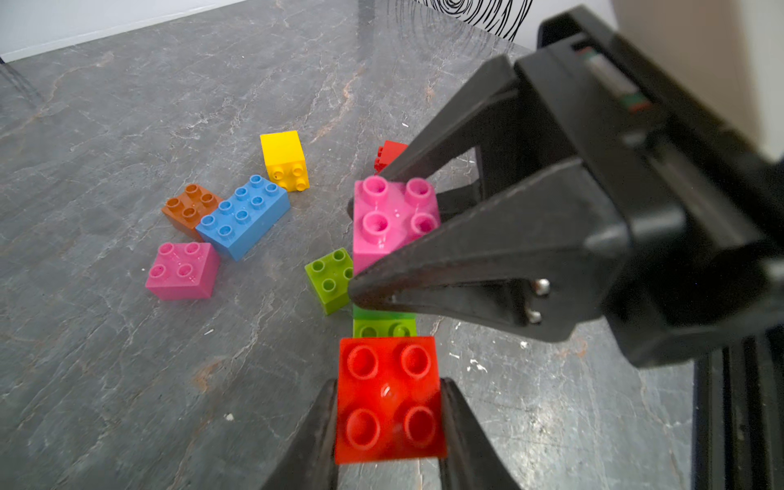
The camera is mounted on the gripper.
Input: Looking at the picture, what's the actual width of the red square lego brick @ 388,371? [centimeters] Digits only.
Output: 3.1
